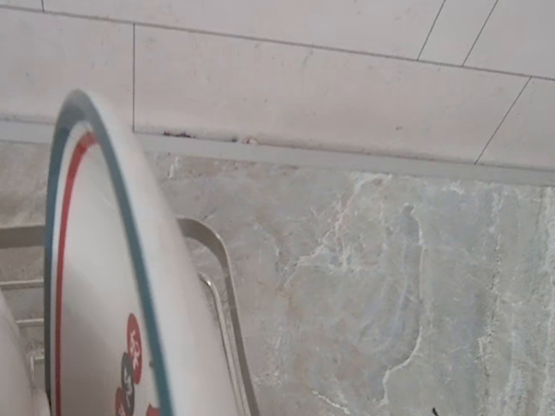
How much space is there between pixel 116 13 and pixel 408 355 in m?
0.299

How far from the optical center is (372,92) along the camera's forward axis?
49.1 centimetres

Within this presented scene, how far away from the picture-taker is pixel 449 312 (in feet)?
1.385

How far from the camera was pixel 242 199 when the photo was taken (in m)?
0.443

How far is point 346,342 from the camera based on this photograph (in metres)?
0.388

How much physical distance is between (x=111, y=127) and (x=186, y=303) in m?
0.043

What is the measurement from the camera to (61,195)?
6.11 inches

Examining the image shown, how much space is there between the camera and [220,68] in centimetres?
46.0

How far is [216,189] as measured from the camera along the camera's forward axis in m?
0.443

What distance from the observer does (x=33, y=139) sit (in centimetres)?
44.0

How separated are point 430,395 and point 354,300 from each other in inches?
3.18

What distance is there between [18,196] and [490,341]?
1.146 ft

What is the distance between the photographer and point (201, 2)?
422 mm

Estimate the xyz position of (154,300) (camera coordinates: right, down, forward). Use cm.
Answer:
(-1.6, 1.2, 7.4)

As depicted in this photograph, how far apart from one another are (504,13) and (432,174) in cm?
12.1

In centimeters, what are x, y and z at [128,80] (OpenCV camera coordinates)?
(-11.6, -8.6, 45.9)

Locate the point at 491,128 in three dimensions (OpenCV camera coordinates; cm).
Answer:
(18.4, -5.8, 53.2)

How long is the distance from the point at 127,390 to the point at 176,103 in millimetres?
363
